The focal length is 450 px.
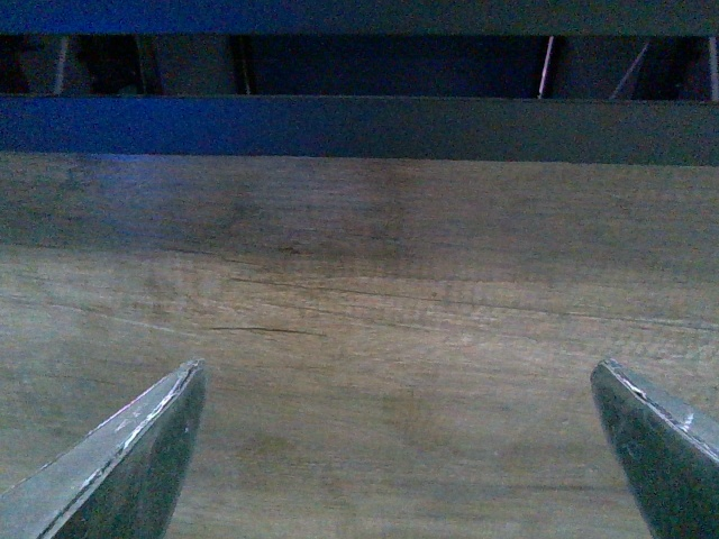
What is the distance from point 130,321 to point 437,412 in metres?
0.203

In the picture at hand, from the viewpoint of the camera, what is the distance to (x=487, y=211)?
0.750 feet

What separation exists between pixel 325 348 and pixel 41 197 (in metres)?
0.182

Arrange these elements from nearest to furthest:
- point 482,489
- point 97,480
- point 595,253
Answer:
1. point 97,480
2. point 595,253
3. point 482,489

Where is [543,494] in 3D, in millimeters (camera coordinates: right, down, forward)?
(131, 157, 318)

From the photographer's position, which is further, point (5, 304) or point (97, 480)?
point (5, 304)

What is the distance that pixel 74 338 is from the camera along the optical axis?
28.7cm

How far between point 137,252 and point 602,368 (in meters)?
0.243

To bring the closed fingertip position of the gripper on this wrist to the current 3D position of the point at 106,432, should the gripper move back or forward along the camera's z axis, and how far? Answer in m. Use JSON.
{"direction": "back", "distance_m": 0.027}

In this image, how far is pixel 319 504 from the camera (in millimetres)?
345

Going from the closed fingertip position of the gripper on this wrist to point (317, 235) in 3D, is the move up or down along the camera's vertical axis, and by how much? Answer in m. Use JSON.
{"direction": "up", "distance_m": 0.044}

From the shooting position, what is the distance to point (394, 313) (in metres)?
0.258

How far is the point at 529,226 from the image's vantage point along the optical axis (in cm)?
23.0

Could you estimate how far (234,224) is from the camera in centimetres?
24.3

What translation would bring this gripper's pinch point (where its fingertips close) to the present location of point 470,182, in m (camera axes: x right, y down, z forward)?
(0.047, -0.069, 0.123)

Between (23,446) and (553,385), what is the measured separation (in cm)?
38.5

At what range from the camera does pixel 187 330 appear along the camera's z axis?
0.276m

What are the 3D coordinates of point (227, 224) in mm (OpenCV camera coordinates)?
(-72, -28, 244)

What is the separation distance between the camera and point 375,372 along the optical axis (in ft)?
0.916

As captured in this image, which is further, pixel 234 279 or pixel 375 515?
pixel 375 515

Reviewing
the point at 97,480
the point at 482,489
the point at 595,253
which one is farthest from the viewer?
the point at 482,489

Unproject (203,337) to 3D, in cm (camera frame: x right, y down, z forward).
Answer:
(-9.7, 3.9, 27.7)

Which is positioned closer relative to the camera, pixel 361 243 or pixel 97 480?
pixel 97 480

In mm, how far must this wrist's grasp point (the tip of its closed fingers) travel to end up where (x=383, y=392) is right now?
193

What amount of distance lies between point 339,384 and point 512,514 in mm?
173

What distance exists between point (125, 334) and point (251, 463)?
13.1 centimetres

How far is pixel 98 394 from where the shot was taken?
30.7cm
